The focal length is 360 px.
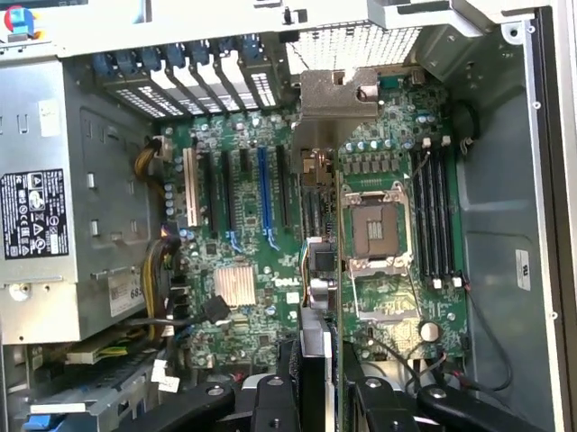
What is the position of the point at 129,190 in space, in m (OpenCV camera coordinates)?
(-0.155, -0.029, 0.345)

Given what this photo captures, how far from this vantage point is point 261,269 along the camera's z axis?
39.6 centimetres

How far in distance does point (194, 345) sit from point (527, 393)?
31.7 centimetres

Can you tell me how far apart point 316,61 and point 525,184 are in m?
0.21

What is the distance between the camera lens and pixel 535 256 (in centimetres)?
25.1

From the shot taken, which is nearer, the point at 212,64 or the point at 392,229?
the point at 212,64

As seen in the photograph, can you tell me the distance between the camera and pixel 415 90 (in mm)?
382

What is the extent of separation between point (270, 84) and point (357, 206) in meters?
0.15

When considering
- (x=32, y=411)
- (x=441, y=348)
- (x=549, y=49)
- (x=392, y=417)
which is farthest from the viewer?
(x=441, y=348)

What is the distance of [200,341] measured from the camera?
0.40 meters

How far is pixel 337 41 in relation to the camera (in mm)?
291

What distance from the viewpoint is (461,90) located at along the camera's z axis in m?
0.35

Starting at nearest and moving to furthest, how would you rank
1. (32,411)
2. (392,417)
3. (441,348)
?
(392,417), (32,411), (441,348)

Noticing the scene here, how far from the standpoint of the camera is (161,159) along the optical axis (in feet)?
1.30

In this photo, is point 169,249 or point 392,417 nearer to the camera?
point 392,417

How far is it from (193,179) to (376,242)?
0.21 meters

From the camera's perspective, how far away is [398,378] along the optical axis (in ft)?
1.26

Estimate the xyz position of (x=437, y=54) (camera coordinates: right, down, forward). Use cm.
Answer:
(12.8, -14.2, 30.1)

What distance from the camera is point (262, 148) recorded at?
1.277 feet

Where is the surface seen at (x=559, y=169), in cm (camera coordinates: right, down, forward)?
(17.6, -3.3, 22.7)

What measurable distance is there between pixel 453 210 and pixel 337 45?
0.21 metres

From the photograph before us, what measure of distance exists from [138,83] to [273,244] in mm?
200
